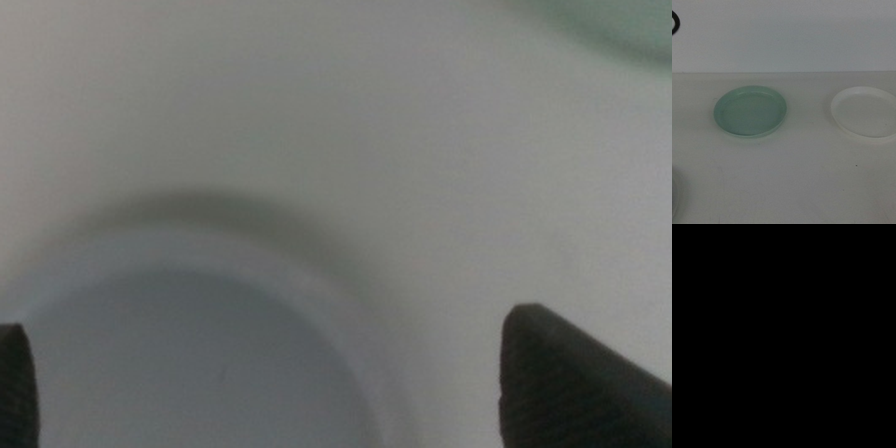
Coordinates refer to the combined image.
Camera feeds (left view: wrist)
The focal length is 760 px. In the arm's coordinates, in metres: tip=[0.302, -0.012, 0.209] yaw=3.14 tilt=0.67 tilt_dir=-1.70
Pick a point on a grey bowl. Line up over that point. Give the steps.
Grey bowl: at (201, 367)
Where the gripper would land: (221, 398)
Error right in the picture ≈ -0.008 m
Error up in the picture ≈ 0.011 m
Picture right, in the arm's axes = (cos(yaw), sin(yaw)) = (cos(3.14), sin(3.14)) = (-1.000, 0.002)
Picture up, in the arm's axes = (-sin(yaw), cos(yaw)) = (-0.002, -1.000)
Move = error right × picture right + error up × picture up = -0.008 × (-1.000, 0.002) + 0.011 × (-0.002, -1.000) = (0.008, -0.011) m
Target = tip + move = (0.302, -0.012) + (0.008, -0.011) = (0.310, -0.023) m
Length of the move = √(0.008² + (-0.011)²) = 0.014 m
Already lined up (within 0.02 m)? 0.014 < 0.02, so yes
